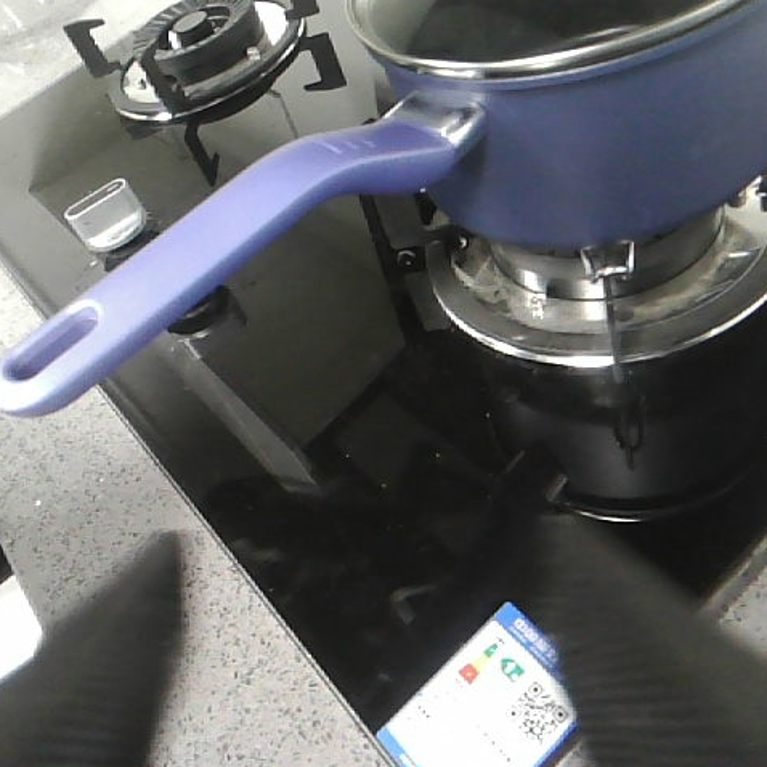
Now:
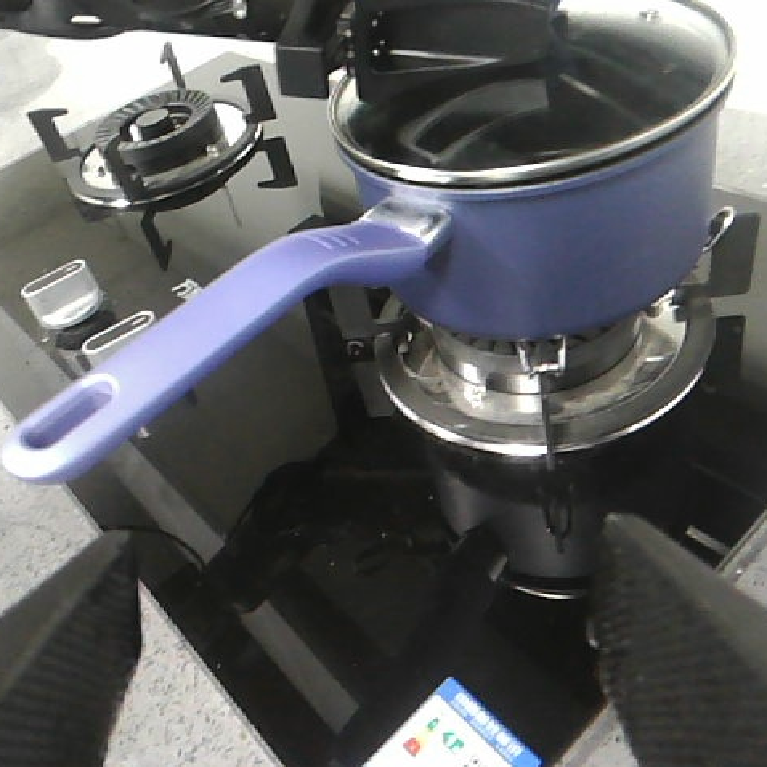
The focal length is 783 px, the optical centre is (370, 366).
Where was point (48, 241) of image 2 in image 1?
[94, 161]
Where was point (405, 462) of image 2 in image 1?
[459, 378]
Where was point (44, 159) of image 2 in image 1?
[86, 76]
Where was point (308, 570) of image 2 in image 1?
[360, 492]
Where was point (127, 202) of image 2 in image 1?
[169, 115]
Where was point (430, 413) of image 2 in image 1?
[486, 325]
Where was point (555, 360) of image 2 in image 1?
[622, 261]
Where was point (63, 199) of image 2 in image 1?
[114, 117]
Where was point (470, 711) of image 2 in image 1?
[530, 638]
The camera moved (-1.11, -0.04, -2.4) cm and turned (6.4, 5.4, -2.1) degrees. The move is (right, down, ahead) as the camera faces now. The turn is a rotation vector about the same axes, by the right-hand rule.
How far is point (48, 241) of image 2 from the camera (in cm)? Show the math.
Same point in image 1: (94, 161)
Lens distortion: small
With the camera's turn undone = (94, 161) rotated by (-6.4, -5.4, 2.1) degrees = (22, 235)
Disparity in x = 22 - 48 = -26 px
Pixels from centre = 22 - 370 = -348 px
Depth = (focal length * move right - pixels from centre * move ahead) / disparity = (783 * (-1.11) - (-348) * (-2.4)) / (-26) = (-869.13 - 835.2) / (-26) = -1704.33 / (-26) = 65.6 cm
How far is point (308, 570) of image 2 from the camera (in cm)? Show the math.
Same point in image 1: (360, 492)
Lens distortion: small
With the camera's turn undone = (360, 492) rotated by (-6.4, -5.4, 2.1) degrees = (278, 583)
Disparity in x = 278 - 308 = -30 px
Pixels from centre = 278 - 370 = -92 px
Depth = (focal length * move right - pixels from centre * move ahead) / disparity = (783 * (-1.11) - (-92) * (-2.4)) / (-30) = (-869.13 - 220.8) / (-30) = -1089.93 / (-30) = 36.3 cm
